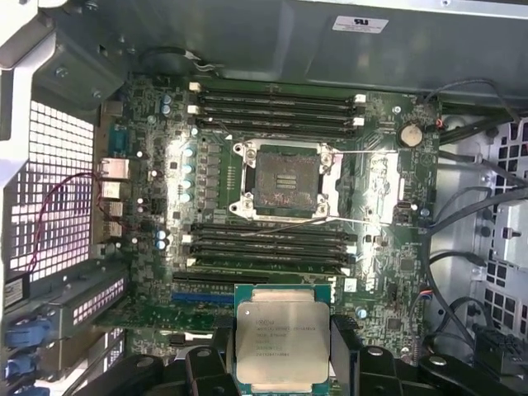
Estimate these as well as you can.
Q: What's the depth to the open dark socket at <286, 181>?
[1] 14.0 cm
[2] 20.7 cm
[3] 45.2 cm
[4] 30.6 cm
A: 4
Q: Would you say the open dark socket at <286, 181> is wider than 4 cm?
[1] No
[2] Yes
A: 2
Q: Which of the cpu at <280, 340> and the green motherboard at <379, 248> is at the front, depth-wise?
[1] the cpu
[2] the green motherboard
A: 1
